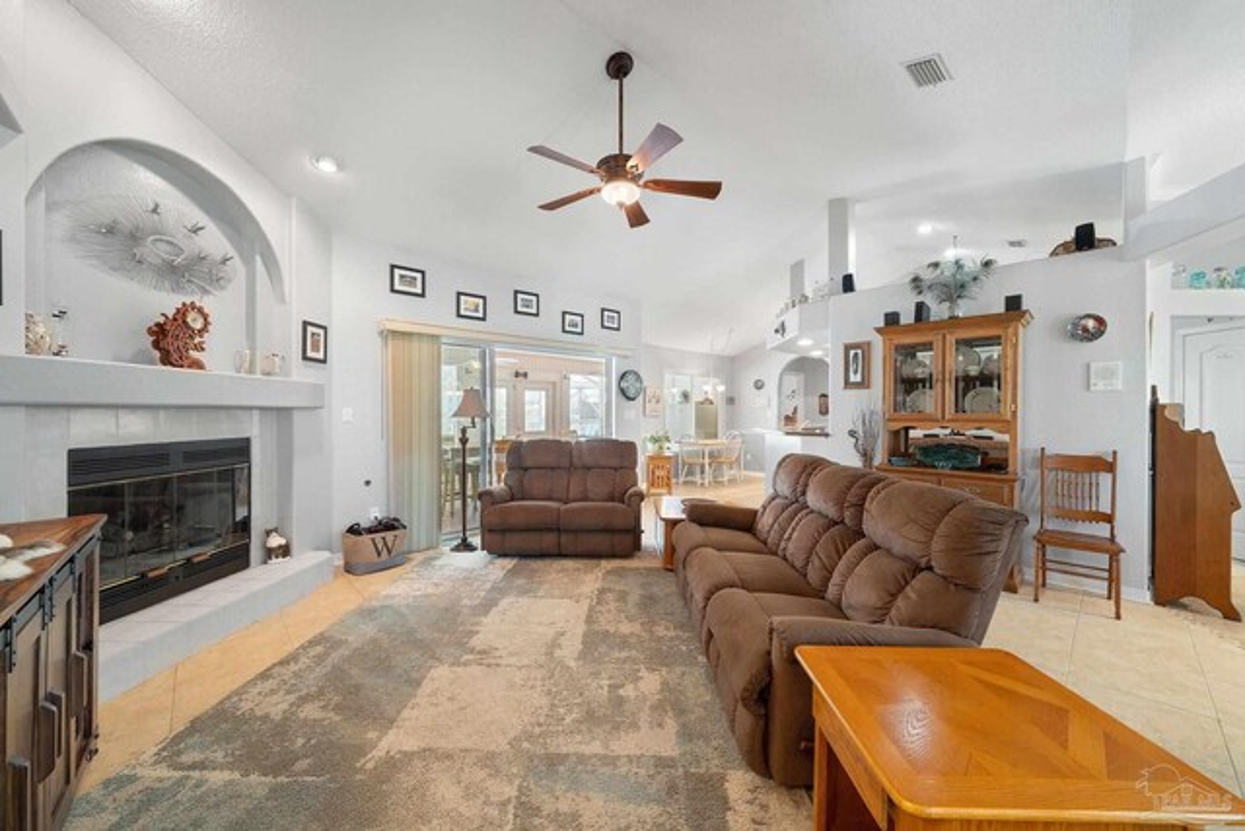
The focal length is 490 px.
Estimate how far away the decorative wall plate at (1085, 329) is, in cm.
347.3
